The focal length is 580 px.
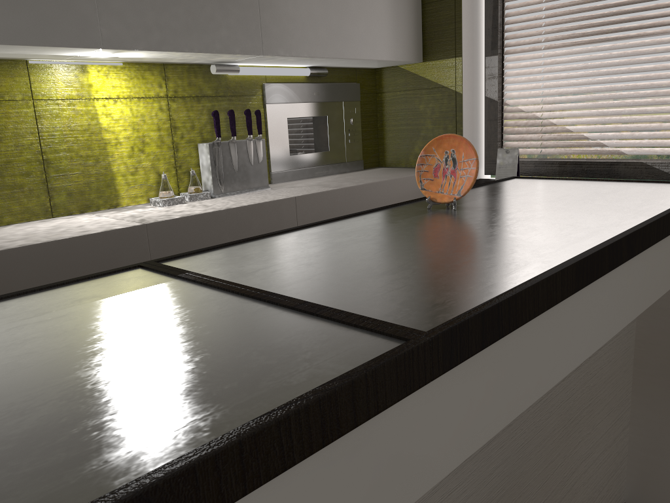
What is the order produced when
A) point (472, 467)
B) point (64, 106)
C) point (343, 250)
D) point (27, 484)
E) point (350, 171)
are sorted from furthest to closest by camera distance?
point (350, 171)
point (64, 106)
point (472, 467)
point (343, 250)
point (27, 484)

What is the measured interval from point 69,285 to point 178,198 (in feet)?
4.29

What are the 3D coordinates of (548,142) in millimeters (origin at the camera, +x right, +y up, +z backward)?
(1050, 535, -2852)

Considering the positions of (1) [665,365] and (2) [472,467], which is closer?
(2) [472,467]

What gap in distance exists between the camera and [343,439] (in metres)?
0.57

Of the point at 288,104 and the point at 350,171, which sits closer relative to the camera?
the point at 288,104

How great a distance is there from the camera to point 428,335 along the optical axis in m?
0.66

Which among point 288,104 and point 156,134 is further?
point 288,104

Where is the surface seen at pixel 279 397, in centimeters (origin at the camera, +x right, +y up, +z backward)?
(-5, -14, -54)

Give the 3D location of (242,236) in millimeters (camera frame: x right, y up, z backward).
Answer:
(-341, 54, -2136)

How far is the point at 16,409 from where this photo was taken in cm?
55

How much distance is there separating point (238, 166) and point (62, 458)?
6.83 ft

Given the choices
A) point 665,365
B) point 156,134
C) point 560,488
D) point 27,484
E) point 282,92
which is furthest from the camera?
point 282,92

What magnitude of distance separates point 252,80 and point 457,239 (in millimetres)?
1779

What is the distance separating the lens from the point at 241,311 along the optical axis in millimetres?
799

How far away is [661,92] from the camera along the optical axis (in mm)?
2464

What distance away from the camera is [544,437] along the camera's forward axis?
1.46 meters

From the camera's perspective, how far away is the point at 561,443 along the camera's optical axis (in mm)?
1550

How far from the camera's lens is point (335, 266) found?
101 cm

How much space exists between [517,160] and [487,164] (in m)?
0.28

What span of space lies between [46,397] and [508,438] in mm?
1039

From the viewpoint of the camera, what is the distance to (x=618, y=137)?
8.55ft

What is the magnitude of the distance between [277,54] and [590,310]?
5.62 ft
